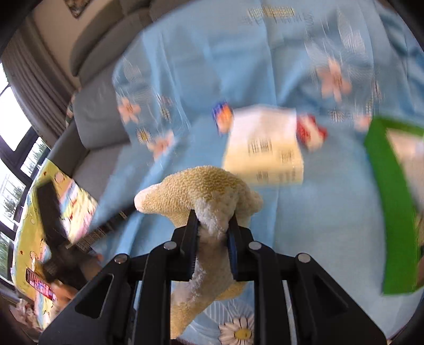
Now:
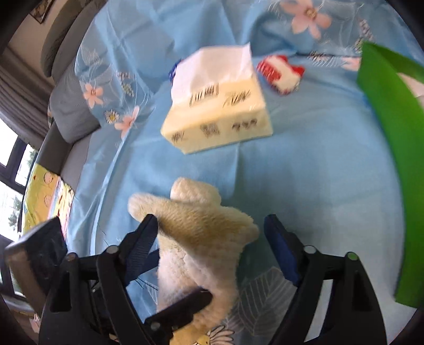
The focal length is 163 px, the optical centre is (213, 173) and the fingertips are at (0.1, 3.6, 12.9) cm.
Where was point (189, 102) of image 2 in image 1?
[248, 150]
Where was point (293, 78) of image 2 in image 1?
[319, 140]
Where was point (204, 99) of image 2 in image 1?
[261, 152]
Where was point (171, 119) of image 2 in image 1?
[231, 161]
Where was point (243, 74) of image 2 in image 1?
[289, 137]
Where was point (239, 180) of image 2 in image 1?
[278, 214]
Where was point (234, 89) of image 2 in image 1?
[283, 148]
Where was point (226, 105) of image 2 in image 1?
[278, 160]
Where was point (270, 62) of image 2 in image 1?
[303, 123]
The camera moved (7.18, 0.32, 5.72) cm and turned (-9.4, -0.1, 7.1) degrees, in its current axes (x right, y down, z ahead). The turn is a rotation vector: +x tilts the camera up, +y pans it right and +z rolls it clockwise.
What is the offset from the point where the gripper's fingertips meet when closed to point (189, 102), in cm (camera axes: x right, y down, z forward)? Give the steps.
Match in image 1: (248, 150)
Lens distortion: small
Corrected for the turn = (248, 150) rotated by (9.4, 0.1, -7.1) degrees = (245, 117)
Disparity in x = 245 − 189 = 56 px
Pixels from centre = 245 − 213 = 32 px
Depth = (focal length × move right − pixels from centre × move ahead) ÷ disparity = (163 × 7.18 − 32 × 5.72) ÷ 56 = (1170.34 − 183.04) ÷ 56 = 987.3 ÷ 56 = 17.6 cm
Right of the camera ≈ -2.7 cm
Down from the camera ≈ -8.4 cm
Offset = (right, down, depth) − fingertips = (-2.7, -8.4, 17.6) − (0.1, 3.6, 12.9) = (-2.8, -12.0, 4.7) cm
Would closing now pinch that exact spot? no
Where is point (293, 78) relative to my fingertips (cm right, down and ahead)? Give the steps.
Match in image 1: (319, 140)
Lens distortion: too large to triangulate
Depth ≈ 16.3 cm
Right of the camera ≈ 10.2 cm
Down from the camera ≈ -12.1 cm
Offset = (right, down, depth) − fingertips = (10.2, -12.1, 16.3) − (0.1, 3.6, 12.9) = (10.1, -15.7, 3.4) cm
Would closing now pinch that exact spot? no
